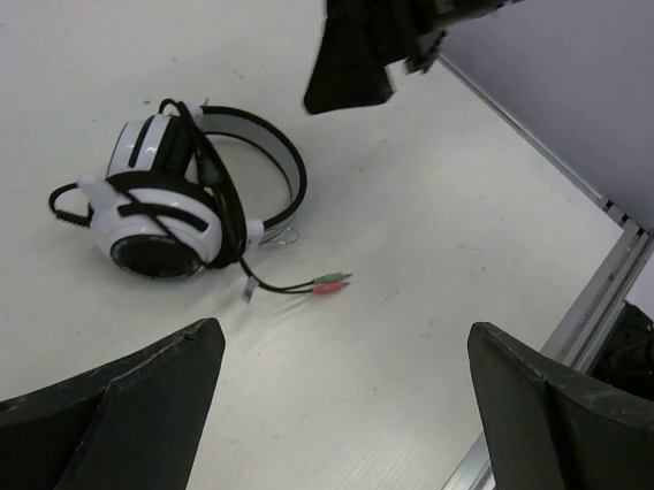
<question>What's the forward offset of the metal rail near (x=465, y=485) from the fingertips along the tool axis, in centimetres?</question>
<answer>3.2 centimetres.</answer>
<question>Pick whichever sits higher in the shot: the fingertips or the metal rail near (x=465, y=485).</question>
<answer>The fingertips.</answer>
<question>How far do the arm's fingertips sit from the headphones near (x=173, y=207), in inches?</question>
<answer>9.1 inches.</answer>
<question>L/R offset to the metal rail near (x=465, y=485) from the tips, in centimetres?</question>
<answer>Right: 10.1 centimetres.</answer>
